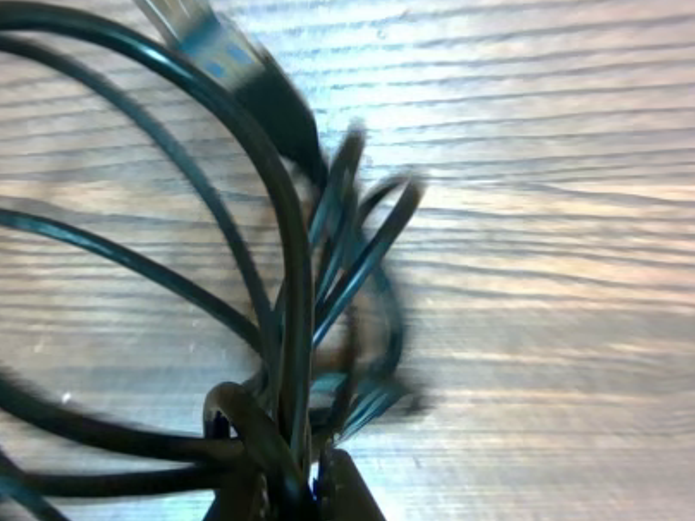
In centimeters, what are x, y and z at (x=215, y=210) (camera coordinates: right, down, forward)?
(-5.1, -1.9, 21.3)

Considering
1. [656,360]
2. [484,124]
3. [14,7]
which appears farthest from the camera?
[656,360]

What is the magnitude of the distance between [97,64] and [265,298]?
0.11m

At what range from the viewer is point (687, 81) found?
0.24 metres

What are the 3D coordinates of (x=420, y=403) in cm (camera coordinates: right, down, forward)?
(3.0, 6.0, 23.6)

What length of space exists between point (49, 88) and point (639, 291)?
24.9cm

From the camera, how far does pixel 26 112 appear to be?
0.20m

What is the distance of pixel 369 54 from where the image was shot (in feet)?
0.71

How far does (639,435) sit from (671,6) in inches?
7.06

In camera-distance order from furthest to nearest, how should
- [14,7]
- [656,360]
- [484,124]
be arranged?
[656,360] → [484,124] → [14,7]

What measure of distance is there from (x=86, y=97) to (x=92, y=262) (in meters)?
0.06

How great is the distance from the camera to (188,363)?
0.22m

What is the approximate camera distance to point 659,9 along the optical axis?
23.2 cm

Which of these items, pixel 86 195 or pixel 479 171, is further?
pixel 479 171

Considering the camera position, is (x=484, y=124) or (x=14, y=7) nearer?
(x=14, y=7)

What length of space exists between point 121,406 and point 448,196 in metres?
0.15

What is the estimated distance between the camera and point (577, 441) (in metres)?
0.25

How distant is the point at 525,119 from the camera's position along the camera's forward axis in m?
0.23

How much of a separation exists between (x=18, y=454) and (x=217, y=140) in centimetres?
15.0

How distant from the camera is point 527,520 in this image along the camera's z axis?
0.821ft

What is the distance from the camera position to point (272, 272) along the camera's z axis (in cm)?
21.9

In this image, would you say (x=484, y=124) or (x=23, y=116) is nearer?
(x=23, y=116)

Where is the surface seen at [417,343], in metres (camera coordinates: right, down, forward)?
(0.028, 0.034, 0.233)
